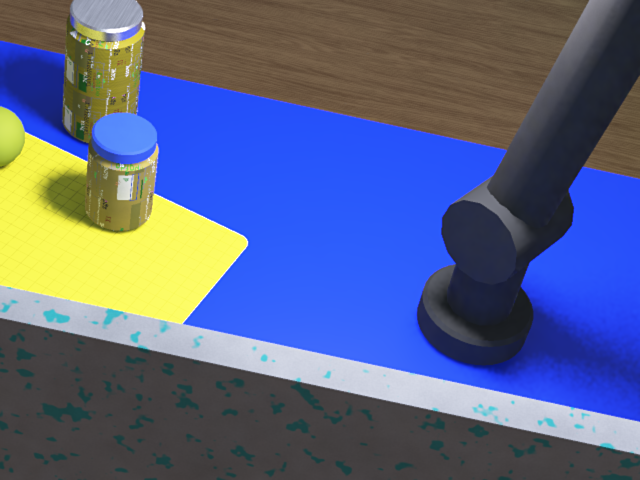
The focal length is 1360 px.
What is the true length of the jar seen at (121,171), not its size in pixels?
Roughly 0.12 m at its longest.

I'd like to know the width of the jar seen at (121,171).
Approximately 0.07 m.

